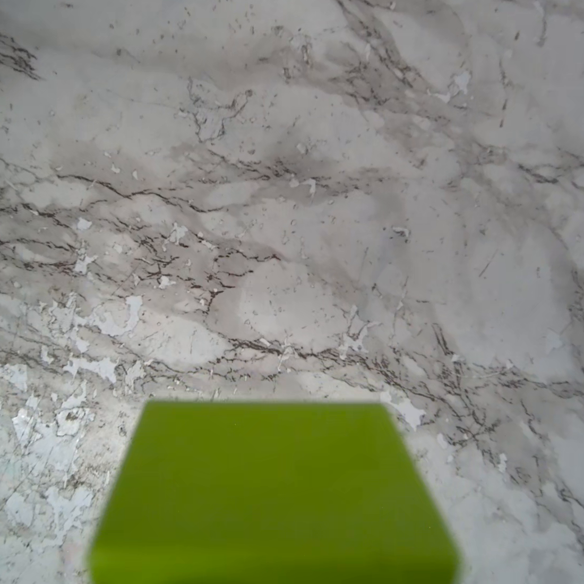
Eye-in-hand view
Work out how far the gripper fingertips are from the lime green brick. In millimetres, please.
Distance from the fingertips to the lime green brick: 52 mm.
